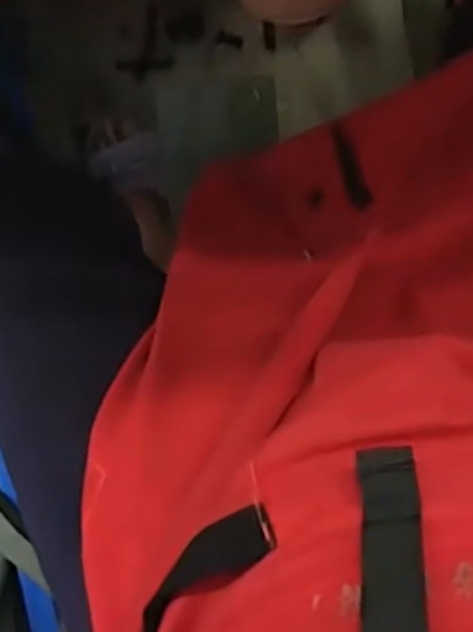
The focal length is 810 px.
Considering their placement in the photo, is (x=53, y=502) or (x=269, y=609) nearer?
(x=269, y=609)

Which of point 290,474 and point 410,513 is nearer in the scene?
point 410,513

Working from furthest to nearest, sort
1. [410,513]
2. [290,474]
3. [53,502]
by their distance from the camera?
[53,502] > [290,474] > [410,513]

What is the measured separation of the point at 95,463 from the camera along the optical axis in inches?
17.50

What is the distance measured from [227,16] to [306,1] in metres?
0.096

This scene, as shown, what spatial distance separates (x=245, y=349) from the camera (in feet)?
1.534

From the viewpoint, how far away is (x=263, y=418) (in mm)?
445

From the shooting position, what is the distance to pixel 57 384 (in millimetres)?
520

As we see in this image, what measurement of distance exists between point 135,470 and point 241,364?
85 mm

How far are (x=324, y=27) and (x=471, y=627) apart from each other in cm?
85.3

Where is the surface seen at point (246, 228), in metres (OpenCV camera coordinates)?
(0.006, -0.059, 0.558)

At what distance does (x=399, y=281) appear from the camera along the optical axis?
52.0 centimetres

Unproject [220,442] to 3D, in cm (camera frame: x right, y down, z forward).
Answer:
(-0.9, 7.0, 44.3)

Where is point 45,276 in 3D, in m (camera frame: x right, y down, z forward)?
(-0.142, -0.029, 0.588)

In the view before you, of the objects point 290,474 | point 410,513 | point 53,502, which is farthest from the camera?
point 53,502

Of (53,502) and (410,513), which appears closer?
(410,513)

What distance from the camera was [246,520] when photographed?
37.5 cm

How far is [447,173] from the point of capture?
51.5cm

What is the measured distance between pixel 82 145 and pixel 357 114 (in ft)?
1.760

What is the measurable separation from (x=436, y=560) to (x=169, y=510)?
0.164m

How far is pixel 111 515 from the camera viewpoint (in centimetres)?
43.6

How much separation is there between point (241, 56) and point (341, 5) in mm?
132

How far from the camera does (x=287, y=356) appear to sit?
46.2 centimetres
